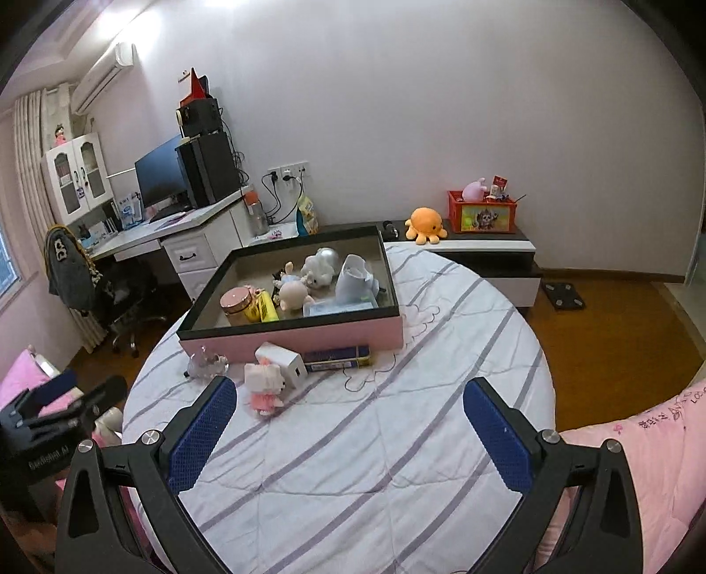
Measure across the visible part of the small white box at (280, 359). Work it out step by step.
Physical span ~ 6.0 cm
Edges: (263, 344), (304, 379)
Span in pixels = sqrt((304 - 263)**2 + (379 - 344)**2) = 54 px
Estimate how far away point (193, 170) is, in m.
1.088
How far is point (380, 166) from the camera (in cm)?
129.5
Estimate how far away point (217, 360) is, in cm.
30.6
